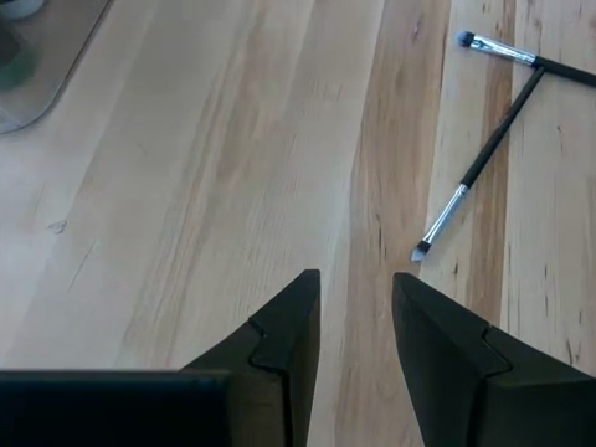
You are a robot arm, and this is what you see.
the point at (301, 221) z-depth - 0.21 meters
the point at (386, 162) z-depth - 0.22 meters
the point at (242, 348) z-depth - 0.07 meters
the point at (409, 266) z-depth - 0.20 meters
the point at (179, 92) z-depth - 0.23 meters
